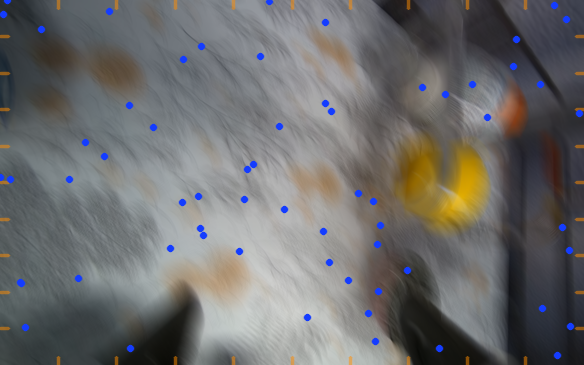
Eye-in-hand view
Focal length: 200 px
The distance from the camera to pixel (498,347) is 0.540 metres.
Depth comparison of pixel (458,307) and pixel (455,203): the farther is pixel (458,307).
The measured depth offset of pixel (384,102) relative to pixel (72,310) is 0.200 metres.
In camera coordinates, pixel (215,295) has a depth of 0.226 metres.
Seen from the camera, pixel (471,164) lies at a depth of 0.235 metres.
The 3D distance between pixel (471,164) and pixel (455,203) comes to 0.046 metres.
